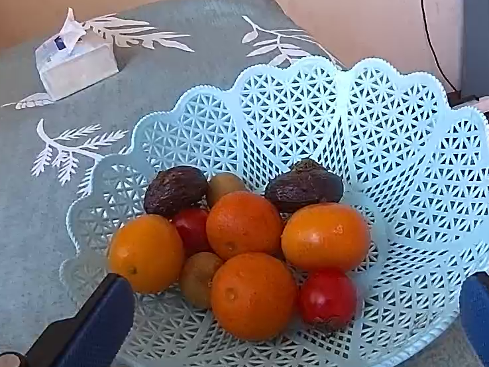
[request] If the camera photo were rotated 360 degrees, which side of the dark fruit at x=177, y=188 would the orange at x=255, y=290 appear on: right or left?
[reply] right
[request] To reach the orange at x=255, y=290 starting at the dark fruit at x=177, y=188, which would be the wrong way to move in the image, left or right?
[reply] left
